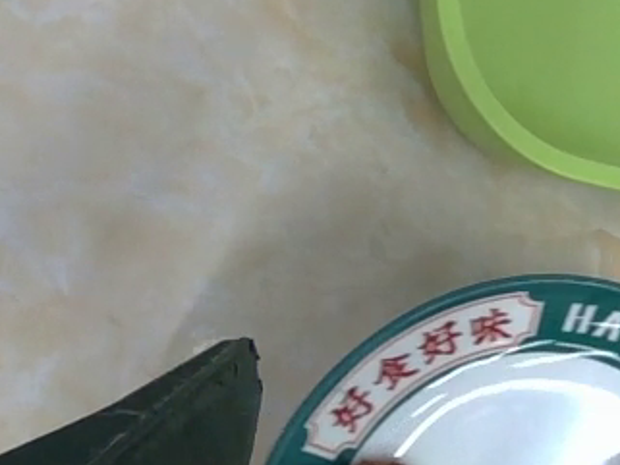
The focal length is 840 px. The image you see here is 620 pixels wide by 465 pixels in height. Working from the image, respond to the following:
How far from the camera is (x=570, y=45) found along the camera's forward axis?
37.3 cm

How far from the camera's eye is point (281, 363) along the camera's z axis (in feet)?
1.082

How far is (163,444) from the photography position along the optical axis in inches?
4.28

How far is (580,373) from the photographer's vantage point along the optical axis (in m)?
0.280

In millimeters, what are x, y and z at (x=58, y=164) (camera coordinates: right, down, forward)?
(-89, -24, 325)

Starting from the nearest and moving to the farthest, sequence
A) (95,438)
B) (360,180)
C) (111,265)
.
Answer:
(95,438)
(111,265)
(360,180)

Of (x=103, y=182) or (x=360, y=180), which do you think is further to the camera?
(x=360, y=180)

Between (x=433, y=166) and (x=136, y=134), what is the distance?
0.119 metres

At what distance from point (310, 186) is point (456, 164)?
0.212ft

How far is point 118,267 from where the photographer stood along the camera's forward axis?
322 millimetres

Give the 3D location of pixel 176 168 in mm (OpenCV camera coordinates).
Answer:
(-48, -24, 331)

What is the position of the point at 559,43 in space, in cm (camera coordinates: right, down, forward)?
(11.4, -8.7, 37.1)

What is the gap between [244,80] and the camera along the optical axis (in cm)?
34.4

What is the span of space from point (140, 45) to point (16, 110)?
0.165 feet

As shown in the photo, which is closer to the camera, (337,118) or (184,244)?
(184,244)

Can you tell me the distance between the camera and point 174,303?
0.324 metres

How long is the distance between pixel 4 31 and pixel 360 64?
0.434 feet

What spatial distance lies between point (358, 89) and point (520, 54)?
0.077 m

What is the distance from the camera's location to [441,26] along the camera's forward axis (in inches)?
10.97

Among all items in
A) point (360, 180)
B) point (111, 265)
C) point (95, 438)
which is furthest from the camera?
point (360, 180)

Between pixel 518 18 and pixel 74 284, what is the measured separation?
0.217 metres

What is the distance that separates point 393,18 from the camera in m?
0.359
